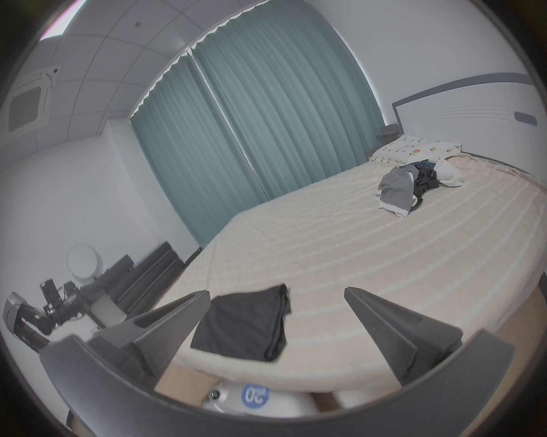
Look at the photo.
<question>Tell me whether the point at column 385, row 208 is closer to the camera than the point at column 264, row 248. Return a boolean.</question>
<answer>true</answer>
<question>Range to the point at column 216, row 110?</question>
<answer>152 centimetres</answer>
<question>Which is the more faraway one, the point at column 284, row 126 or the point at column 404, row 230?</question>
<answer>the point at column 284, row 126</answer>
